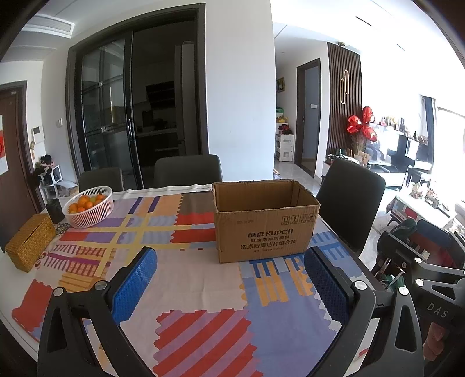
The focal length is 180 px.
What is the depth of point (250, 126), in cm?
146.5
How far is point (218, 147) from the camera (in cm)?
152.9
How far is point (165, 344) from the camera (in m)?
0.22
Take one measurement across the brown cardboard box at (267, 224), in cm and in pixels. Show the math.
Actual span ≈ 20.5 cm
Edge pixels: (265, 180), (269, 257)
Span in the image = √((269 − 265)² + (257 − 180)²) = 77 px
